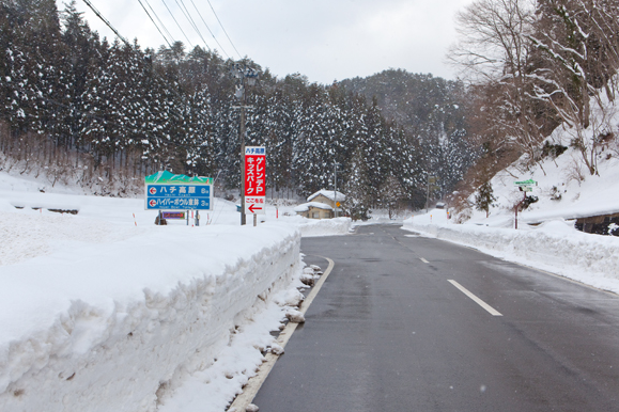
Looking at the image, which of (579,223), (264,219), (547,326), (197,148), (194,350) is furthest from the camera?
(197,148)

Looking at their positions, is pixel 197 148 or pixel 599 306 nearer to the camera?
pixel 599 306

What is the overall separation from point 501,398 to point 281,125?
76128 mm

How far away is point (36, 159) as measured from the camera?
152 ft

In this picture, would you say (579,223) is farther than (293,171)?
No

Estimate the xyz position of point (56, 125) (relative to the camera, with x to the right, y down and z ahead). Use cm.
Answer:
(-2755, -878, 4840)

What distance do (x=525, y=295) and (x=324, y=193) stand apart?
55.7m

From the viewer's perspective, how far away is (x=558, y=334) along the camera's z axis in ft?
19.3

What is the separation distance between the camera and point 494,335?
5.82 metres

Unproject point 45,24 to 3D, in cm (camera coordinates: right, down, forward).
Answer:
(-3205, -2212, 5408)

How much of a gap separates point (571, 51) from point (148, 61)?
5099 cm

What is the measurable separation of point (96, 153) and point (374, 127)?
144ft

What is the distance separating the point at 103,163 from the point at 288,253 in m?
48.4

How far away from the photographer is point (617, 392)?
401cm

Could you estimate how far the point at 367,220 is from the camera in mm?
70383

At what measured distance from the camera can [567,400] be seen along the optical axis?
385cm

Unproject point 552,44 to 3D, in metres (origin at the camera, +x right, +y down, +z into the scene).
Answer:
(17.55, -11.72, 32.55)

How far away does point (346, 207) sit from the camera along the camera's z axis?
2593 inches

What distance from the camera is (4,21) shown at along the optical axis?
50835mm

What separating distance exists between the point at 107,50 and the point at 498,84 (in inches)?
1803

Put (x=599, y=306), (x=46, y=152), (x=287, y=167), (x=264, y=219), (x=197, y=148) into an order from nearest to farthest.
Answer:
(x=599, y=306), (x=264, y=219), (x=46, y=152), (x=197, y=148), (x=287, y=167)

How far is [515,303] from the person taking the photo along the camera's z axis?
7.88 m

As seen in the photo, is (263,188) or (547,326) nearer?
(547,326)
